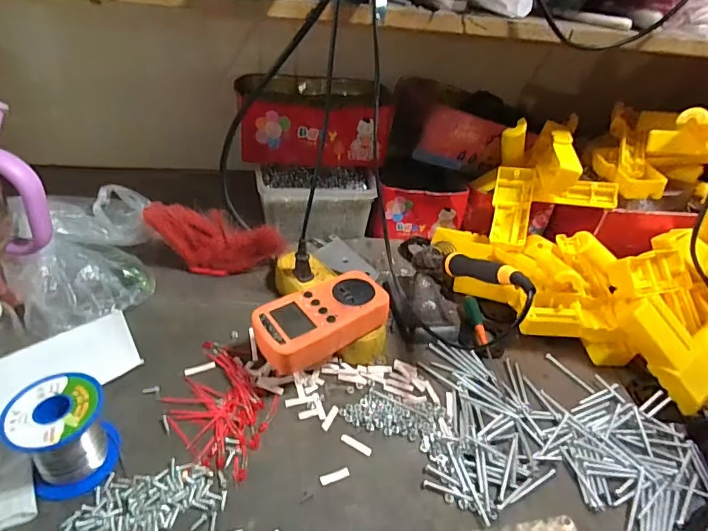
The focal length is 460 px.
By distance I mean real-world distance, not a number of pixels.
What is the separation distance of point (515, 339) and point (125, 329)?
0.41 meters

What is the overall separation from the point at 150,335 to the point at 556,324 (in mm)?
420

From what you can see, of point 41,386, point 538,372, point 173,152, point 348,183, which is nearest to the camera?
point 41,386

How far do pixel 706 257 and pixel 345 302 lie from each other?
16.42 inches

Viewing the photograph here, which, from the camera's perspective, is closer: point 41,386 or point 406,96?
point 41,386

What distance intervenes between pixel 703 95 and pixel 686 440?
0.61m

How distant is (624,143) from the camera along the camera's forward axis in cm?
62.3

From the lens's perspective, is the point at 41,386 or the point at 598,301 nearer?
the point at 41,386

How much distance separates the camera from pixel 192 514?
336 mm

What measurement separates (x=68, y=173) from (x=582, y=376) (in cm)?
76.8

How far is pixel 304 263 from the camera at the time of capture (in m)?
0.51

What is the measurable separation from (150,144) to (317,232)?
1.079ft

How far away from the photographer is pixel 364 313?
43.3cm

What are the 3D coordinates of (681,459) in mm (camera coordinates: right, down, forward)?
(296, 176, 433)

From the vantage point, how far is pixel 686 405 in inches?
18.42

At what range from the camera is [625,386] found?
502 millimetres

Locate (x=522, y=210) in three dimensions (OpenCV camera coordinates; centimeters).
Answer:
(22.3, -7.3, 61.7)

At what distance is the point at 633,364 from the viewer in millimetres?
519

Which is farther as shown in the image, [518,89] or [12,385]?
[518,89]

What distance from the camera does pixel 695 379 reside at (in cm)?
46.2

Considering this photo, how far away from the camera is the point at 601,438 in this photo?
43.4 cm

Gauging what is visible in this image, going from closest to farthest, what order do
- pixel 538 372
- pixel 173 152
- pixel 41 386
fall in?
pixel 41 386 < pixel 538 372 < pixel 173 152

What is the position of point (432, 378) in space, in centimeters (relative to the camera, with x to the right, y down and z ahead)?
(7.8, 11.3, 46.6)
